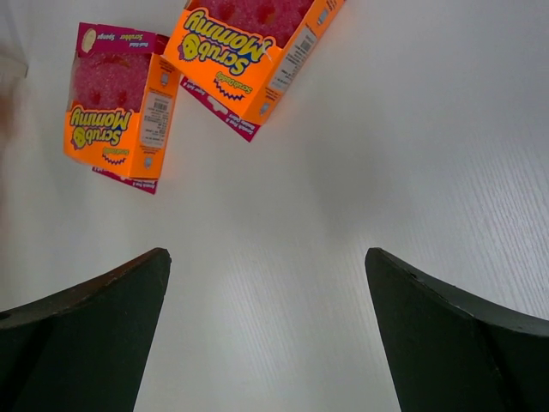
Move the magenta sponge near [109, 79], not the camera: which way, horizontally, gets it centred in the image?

right

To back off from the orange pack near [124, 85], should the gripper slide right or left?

right

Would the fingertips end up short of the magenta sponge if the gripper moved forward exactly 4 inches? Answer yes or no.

yes

